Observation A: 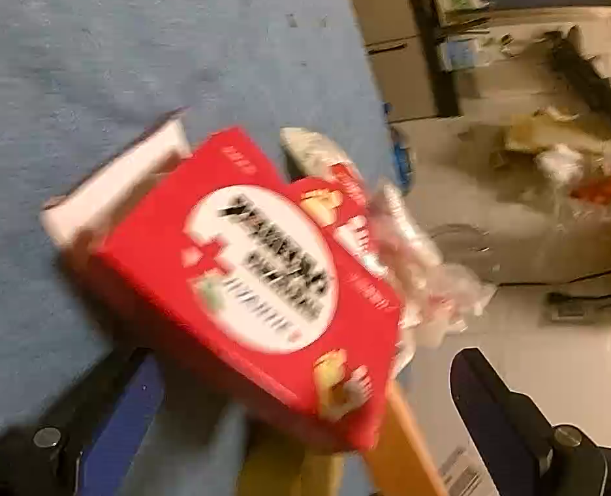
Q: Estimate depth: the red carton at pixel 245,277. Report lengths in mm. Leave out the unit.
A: 113
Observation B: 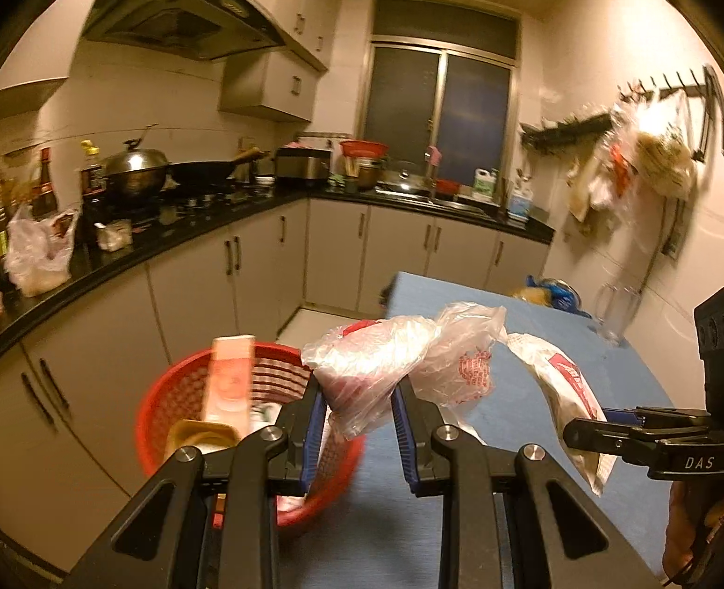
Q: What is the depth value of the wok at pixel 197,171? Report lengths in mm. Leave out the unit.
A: 905
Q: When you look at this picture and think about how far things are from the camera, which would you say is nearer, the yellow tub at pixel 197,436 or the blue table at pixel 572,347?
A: yellow tub
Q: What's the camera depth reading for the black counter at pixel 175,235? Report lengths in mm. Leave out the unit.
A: 642
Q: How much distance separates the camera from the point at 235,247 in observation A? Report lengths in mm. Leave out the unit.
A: 115
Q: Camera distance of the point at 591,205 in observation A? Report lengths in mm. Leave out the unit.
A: 693
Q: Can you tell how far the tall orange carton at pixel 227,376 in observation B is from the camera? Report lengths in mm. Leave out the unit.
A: 256
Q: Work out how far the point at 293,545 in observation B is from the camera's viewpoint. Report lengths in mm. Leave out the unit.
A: 157
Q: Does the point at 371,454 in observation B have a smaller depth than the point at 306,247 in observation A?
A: no
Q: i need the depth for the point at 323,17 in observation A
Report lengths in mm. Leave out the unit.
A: 331
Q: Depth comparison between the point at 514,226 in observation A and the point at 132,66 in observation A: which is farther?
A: point at 514,226 in observation A
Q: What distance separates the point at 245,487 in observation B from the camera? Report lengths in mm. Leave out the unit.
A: 52
